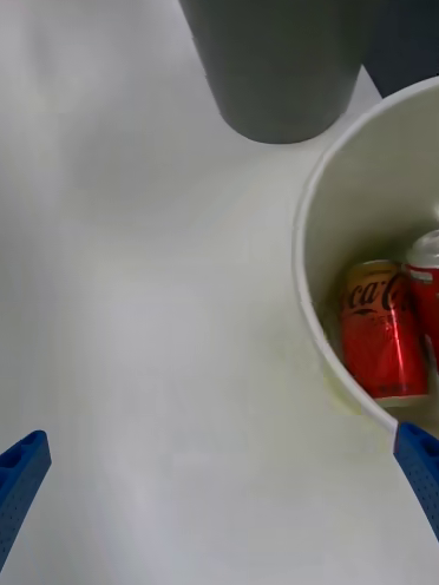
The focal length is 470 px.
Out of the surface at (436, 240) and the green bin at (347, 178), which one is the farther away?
surface at (436, 240)
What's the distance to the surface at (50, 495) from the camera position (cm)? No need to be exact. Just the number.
43
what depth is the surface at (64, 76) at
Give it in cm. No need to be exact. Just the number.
59
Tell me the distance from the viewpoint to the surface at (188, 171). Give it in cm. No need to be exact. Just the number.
53
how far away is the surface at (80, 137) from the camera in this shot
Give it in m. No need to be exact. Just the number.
0.56
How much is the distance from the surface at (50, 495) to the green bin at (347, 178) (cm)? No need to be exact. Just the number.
38
